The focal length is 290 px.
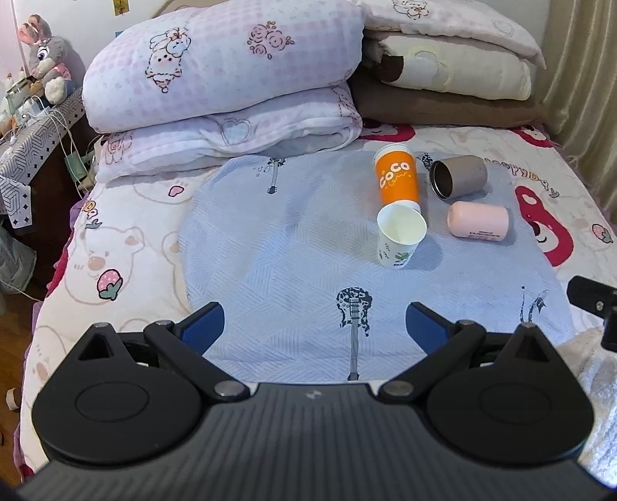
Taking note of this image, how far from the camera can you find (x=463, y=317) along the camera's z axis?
364mm

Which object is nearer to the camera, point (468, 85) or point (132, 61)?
point (132, 61)

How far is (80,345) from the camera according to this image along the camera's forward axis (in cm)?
6.8

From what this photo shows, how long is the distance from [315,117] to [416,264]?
350mm

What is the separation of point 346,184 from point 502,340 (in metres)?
0.471

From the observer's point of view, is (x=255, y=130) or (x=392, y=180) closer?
(x=392, y=180)

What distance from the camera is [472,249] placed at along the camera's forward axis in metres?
0.426

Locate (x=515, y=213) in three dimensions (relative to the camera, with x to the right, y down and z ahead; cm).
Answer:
(40.7, -5.1, 46.7)

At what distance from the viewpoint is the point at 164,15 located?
0.482 meters

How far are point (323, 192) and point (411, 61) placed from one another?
0.385 meters

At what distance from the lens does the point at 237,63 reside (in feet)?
1.453

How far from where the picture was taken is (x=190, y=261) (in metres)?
0.442

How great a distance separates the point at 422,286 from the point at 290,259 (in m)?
0.202

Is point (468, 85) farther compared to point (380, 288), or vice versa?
point (468, 85)

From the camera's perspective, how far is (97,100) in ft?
1.372

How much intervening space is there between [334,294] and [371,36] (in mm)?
607

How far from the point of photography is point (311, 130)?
0.570m

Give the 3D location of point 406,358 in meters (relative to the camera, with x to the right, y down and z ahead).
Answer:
(0.125, 0.158, 0.341)

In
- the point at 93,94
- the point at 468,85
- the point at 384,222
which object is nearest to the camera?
the point at 384,222

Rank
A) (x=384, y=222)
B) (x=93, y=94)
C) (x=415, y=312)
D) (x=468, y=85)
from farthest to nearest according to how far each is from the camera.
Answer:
(x=468, y=85)
(x=93, y=94)
(x=384, y=222)
(x=415, y=312)

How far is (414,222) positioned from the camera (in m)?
0.375

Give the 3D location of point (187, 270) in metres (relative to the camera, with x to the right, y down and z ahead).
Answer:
(-0.198, 0.051, 0.431)

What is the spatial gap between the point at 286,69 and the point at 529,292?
1.900 feet
